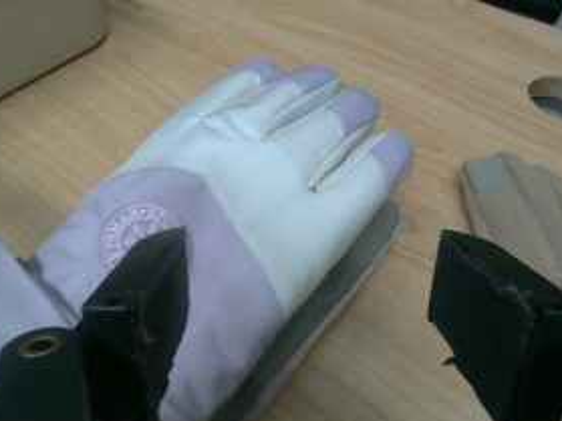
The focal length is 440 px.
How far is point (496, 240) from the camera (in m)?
0.217
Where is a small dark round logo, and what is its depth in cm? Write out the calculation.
Location: (137, 220)
Edges: (101, 247), (162, 209)
Apparent size = √((162 - 101)² + (247 - 209)²) = 72 px
Physical size ≈ 2.4 cm
Depth = focal length · physical size / apparent size = 440 · 2.4 / 72 = 14.7 cm
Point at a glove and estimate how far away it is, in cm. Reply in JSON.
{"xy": [556, 230], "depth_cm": 21.4}
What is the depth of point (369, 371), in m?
0.193
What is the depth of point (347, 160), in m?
0.176
